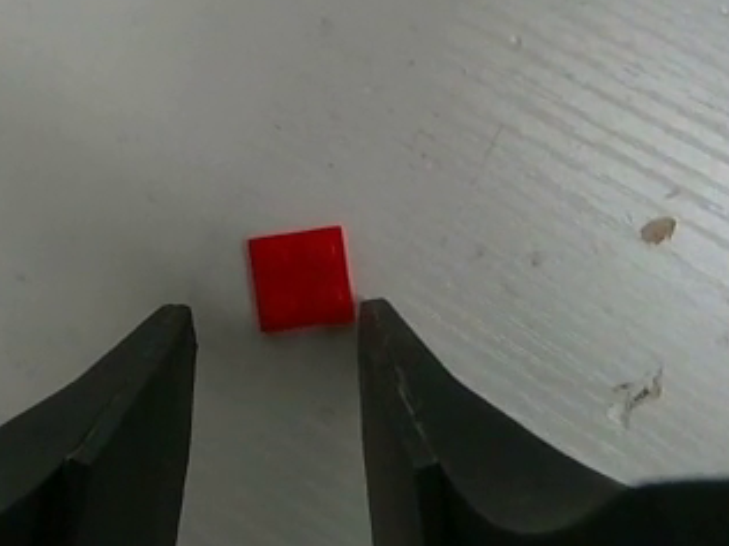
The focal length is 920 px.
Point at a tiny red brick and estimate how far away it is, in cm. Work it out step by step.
Pixel: (298, 268)
Edge pixels: (295, 233), (307, 325)
Apparent size = √((307 - 295)² + (325 - 233)²) = 93 px
Actual size ≈ 1.5 cm
Depth = focal length · actual size / apparent size = 920 · 1.5 / 93 = 14.8 cm
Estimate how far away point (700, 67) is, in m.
0.149
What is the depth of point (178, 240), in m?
0.156
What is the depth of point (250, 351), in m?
0.155
